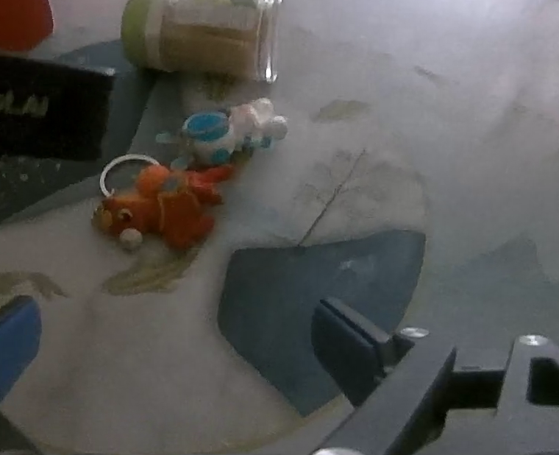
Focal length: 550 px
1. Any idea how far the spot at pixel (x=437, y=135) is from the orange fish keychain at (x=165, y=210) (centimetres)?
14.2 cm.
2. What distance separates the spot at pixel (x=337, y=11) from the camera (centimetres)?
33.5 cm.
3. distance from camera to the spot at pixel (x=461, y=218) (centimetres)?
23.7 cm.
